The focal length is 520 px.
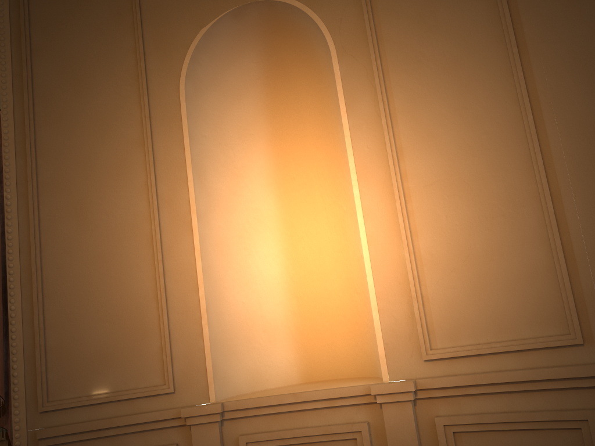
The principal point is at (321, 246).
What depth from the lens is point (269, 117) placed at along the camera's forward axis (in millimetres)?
3406

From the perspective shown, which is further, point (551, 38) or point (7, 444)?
point (7, 444)

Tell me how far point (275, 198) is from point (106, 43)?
4.49 feet

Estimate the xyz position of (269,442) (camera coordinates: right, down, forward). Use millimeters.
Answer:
(-265, 1007, 2653)

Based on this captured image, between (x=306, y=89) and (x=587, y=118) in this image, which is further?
(x=306, y=89)

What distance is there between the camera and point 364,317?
2.92 meters

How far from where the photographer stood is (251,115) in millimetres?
3397

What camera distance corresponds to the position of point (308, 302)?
10.5ft

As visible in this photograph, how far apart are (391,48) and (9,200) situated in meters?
2.25

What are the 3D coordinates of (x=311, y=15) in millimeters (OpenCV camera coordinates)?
(-58, -1313, 2923)

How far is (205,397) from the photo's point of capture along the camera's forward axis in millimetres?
2746

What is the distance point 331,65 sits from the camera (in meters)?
3.06

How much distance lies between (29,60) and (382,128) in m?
2.12

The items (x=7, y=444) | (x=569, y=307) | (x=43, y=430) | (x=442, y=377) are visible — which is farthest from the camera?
(x=7, y=444)

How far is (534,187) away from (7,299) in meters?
2.76

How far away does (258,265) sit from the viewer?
10.5 feet

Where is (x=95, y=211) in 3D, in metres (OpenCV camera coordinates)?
(-1.28, -0.20, 2.92)

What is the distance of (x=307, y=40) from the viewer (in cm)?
318

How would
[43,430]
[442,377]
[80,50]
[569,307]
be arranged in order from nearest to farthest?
1. [569,307]
2. [442,377]
3. [43,430]
4. [80,50]

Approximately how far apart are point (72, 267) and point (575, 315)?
2.54 m

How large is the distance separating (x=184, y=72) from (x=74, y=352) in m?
1.71

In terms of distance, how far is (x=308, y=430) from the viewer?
261 cm
